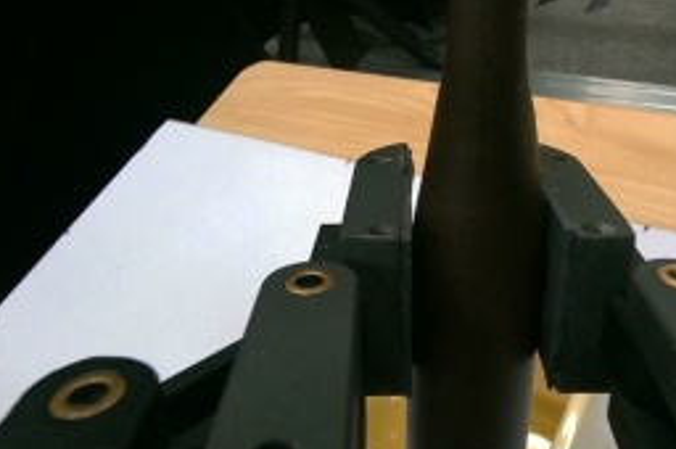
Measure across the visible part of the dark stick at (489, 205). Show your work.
Actual size ≈ 1.8 cm
Edge pixels: (419, 204), (543, 207)
Apparent size = √((543 − 419)² + (207 − 204)²) = 124 px
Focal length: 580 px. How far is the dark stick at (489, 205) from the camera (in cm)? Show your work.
Depth = focal length × actual size / apparent size = 580 × 1.8 / 124 = 8.4 cm
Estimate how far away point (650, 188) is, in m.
0.343
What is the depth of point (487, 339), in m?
0.084
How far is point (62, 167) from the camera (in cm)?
90.5
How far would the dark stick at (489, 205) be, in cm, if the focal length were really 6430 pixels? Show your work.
Depth = focal length × actual size / apparent size = 6430 × 1.8 / 124 = 93.3 cm
